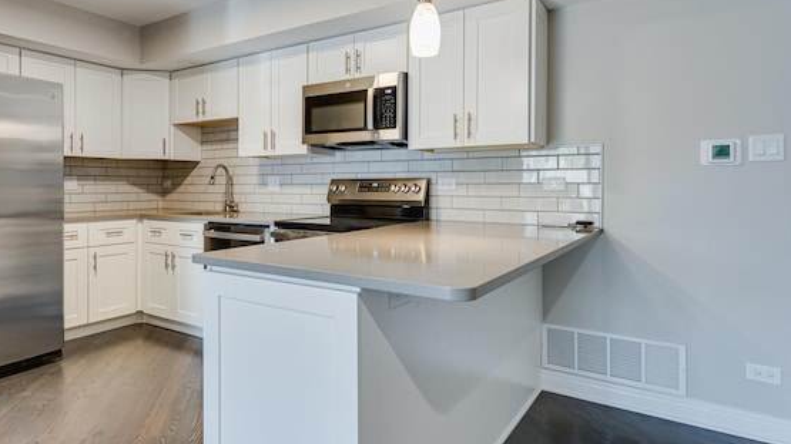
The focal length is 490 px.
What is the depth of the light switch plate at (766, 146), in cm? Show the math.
Edges: (747, 147), (784, 147)
Actual span: about 16.6 cm
Apparent span = 784 - 747 = 37 px
Depth = focal length * actual span / apparent span = 490 * 16.6 / 37 = 219.8 cm
